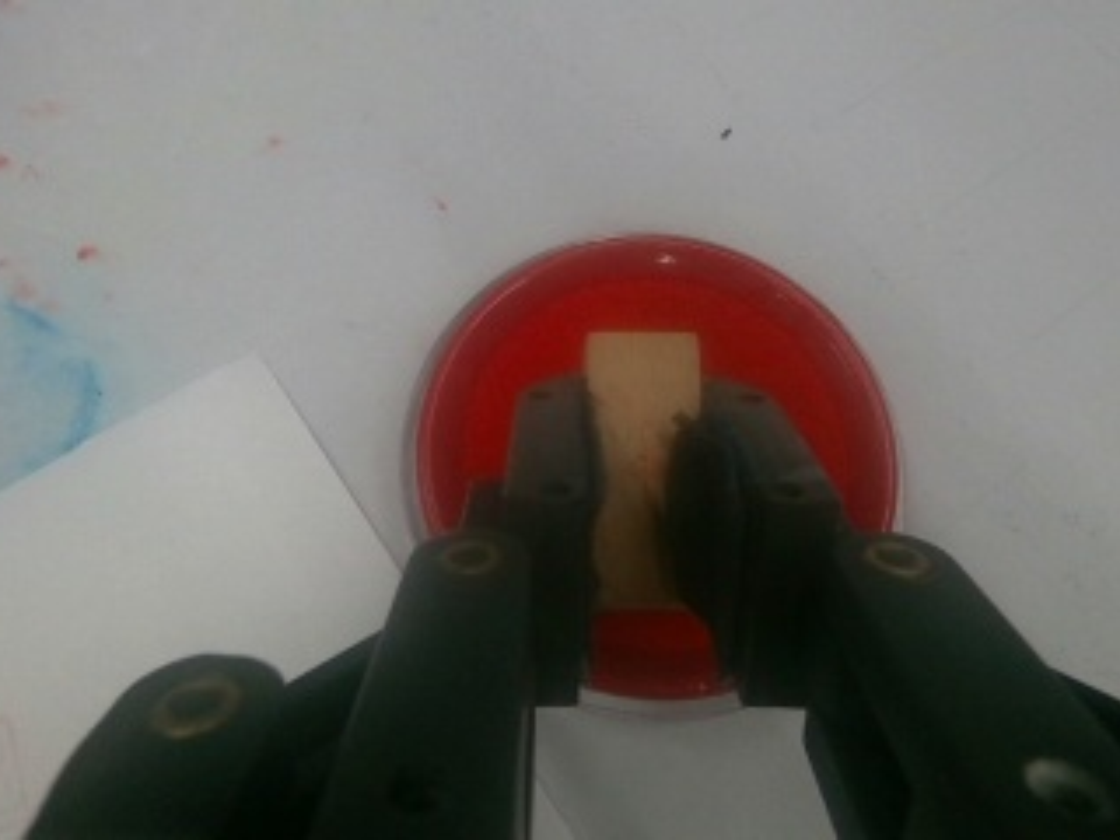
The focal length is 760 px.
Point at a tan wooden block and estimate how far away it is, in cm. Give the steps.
Location: (642, 372)
Edges: (644, 334), (644, 607)
Size in the image = 607 - 334 = 273 px
Actual size ≈ 3.4 cm
Distance from the camera = focal length × actual size / size in the image = 760 × 3.4 / 273 = 9.5 cm
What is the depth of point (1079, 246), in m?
0.15
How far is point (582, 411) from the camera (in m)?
0.09
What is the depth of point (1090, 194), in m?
0.16
